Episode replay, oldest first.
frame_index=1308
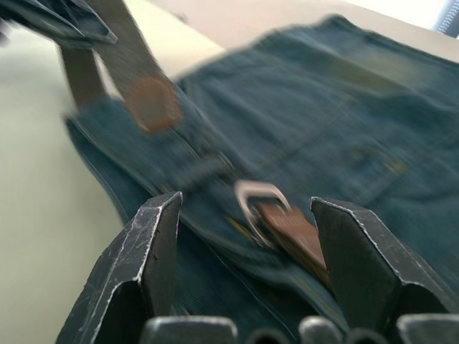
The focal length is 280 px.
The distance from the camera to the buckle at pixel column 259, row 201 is 179mm.
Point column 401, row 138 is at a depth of 249mm.
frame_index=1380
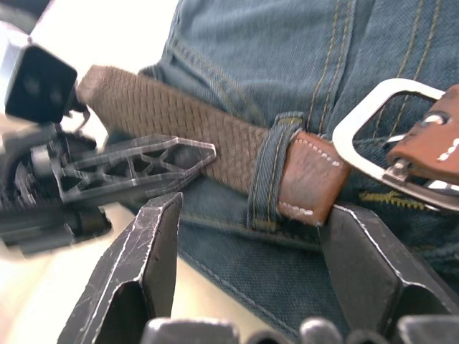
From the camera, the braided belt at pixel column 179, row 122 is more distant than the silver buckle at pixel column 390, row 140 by 58mm.
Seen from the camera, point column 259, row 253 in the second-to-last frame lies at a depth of 159mm.
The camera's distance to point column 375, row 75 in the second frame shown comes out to 111mm.
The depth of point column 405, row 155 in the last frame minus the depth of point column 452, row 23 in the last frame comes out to -23mm.
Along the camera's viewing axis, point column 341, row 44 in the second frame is 128mm out.
